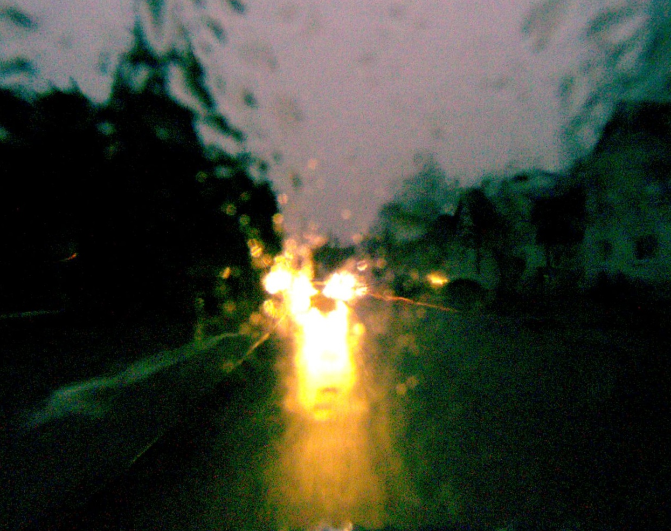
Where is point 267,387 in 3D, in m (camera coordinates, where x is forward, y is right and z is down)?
(7.50, -1.06, 1.88)

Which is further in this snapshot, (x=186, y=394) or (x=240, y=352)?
(x=240, y=352)

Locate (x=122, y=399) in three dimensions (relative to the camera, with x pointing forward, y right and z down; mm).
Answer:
(6651, -2926, 1830)

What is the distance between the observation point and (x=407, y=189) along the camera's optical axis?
44269mm

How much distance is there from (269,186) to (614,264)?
18.3 m

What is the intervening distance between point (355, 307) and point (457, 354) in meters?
17.0

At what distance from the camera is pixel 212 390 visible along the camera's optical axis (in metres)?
7.38

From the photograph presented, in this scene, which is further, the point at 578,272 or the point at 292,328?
the point at 578,272

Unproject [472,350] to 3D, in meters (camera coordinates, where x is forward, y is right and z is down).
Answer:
(11.72, 3.29, 2.04)

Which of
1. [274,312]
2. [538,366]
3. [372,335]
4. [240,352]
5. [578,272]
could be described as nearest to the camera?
[538,366]

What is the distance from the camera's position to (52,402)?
250 inches

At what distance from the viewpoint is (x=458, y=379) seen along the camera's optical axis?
8150 millimetres

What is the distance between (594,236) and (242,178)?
64.9 feet

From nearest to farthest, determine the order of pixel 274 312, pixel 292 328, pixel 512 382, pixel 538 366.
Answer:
1. pixel 512 382
2. pixel 538 366
3. pixel 292 328
4. pixel 274 312

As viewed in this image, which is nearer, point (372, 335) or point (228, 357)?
point (228, 357)

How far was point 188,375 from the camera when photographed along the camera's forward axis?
8221mm

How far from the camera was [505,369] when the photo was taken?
913 cm

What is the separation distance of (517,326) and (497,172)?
11846 millimetres

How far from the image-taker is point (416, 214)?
43921 mm

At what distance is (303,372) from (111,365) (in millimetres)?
3477

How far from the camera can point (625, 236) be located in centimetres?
2482

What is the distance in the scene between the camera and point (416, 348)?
11778 mm

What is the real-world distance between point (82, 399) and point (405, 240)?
3933 centimetres
